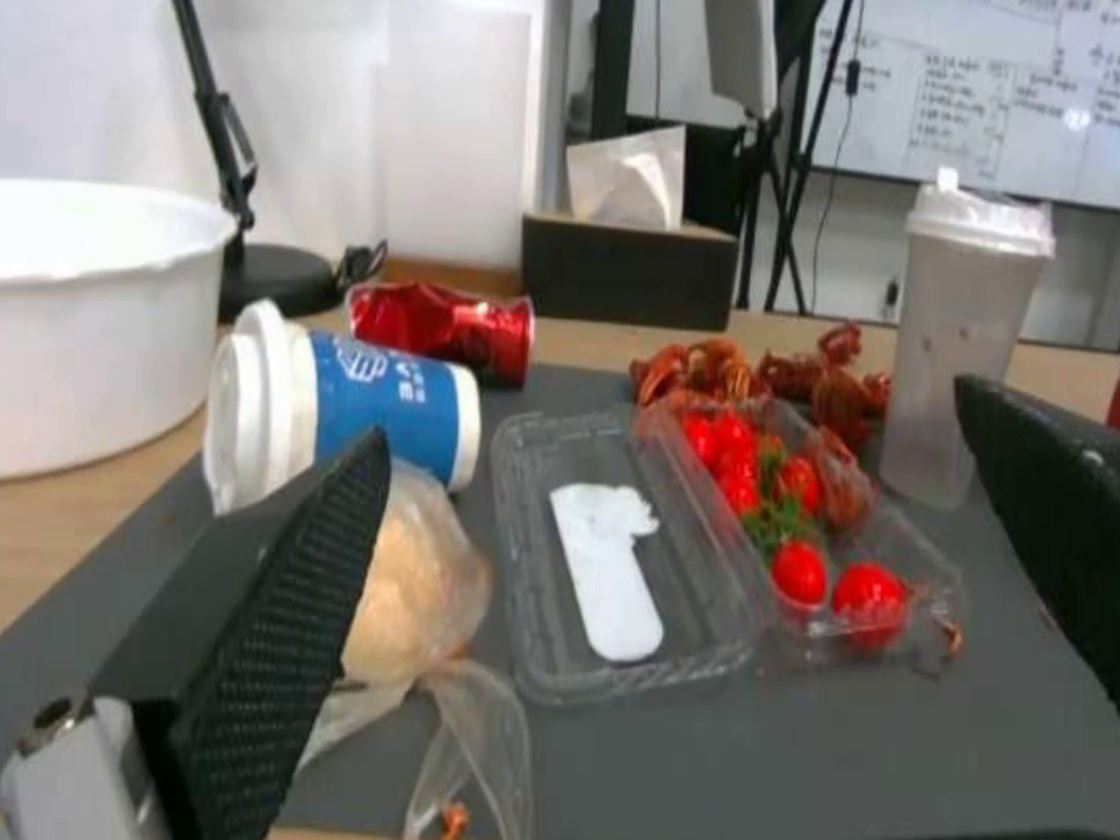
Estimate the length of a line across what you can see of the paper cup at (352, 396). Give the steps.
Real size ≈ 13.3 cm
Edge pixels: (208, 410), (477, 385)
Size in pixels = √((477 - 208)² + (410 - 385)²) = 270 px
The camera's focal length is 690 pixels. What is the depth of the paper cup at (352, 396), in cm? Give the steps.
Depth = focal length × real size / size in pixels = 690 × 13.3 / 270 = 34.0 cm
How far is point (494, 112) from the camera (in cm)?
73.7
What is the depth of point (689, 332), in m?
0.740
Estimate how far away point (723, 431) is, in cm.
45.1
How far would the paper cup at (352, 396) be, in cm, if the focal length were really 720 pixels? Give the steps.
Depth = focal length × real size / size in pixels = 720 × 13.3 / 270 = 35.5 cm
